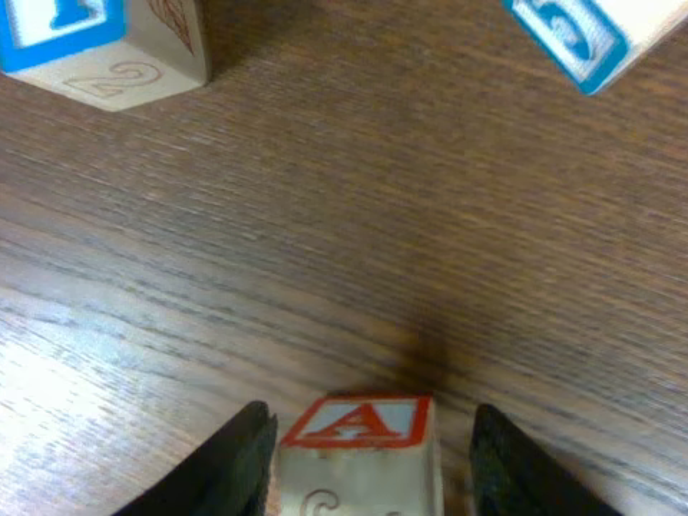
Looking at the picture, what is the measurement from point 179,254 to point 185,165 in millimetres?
24

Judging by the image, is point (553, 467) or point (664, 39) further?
point (664, 39)

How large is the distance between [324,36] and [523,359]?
0.09 m

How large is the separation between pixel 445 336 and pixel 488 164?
4.2 cm

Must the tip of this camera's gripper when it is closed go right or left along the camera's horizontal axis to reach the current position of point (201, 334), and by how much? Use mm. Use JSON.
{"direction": "left", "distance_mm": 43}

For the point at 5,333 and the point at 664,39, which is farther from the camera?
the point at 5,333

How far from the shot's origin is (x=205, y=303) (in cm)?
12.6

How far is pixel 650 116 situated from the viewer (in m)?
0.10

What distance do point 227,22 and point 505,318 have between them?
0.10m

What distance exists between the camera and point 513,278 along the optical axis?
0.11 m

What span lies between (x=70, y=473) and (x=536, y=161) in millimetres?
155

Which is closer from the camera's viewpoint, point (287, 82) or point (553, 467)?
point (553, 467)

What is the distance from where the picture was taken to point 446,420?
0.368 feet

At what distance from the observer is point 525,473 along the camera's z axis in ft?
0.21

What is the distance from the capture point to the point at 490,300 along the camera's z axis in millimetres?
108

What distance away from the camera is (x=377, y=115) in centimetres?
11.3

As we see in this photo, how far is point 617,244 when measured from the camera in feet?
0.33

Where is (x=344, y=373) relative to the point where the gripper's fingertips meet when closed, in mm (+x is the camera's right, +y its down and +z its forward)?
(-5, -5, 23)

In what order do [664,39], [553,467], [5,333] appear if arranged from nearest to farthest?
[553,467]
[664,39]
[5,333]

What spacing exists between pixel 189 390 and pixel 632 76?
5.27 inches

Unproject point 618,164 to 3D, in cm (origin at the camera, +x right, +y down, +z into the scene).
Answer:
(6.1, -2.1, 10.0)

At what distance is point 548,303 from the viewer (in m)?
0.10

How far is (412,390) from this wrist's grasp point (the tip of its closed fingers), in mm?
23

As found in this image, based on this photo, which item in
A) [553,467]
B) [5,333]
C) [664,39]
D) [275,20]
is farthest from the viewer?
[5,333]

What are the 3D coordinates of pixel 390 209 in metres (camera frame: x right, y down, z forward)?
(0.012, -0.012, 0.113)

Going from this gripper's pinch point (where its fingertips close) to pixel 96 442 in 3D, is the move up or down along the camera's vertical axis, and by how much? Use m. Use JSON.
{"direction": "down", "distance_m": 0.019}

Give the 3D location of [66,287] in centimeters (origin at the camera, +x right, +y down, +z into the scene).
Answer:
(-7.9, 0.8, 13.7)
